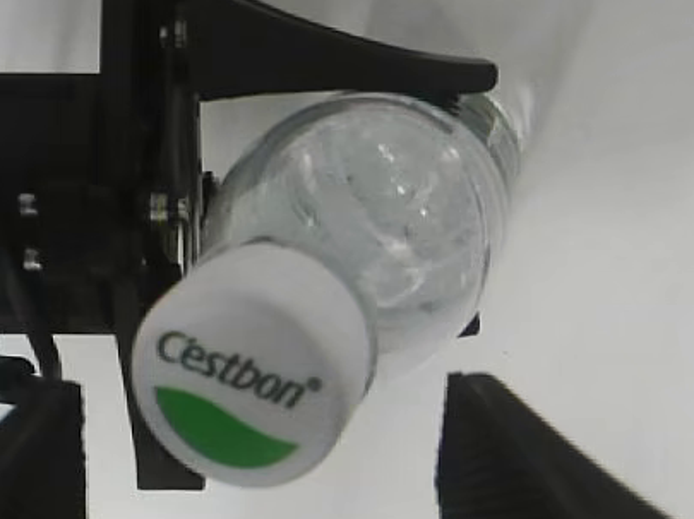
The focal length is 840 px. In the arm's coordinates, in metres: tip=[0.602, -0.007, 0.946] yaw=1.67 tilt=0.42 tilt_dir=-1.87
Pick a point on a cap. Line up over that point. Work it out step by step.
Cap: pixel (252, 374)
Spot straight below the gripper: (263, 440)
Offset right in the image ≈ -0.002 m
Offset up in the image ≈ 0.009 m
Image right, in the arm's axes = (cos(yaw), sin(yaw)) = (cos(1.67), sin(1.67)) = (-0.099, 0.995)
Image up, in the arm's axes = (-sin(yaw), cos(yaw)) = (-0.995, -0.099)
Move = offset right × image right + offset up × image up = -0.002 × (-0.099, 0.995) + 0.009 × (-0.995, -0.099) = (-0.009, -0.003) m
Goal = tip + move = (0.602, -0.007) + (-0.009, -0.003) = (0.593, -0.010) m
Length of the move = √((-0.009)² + (-0.003)²) = 0.009 m
Lined up already (within 0.02 m)? 0.009 < 0.02, so yes
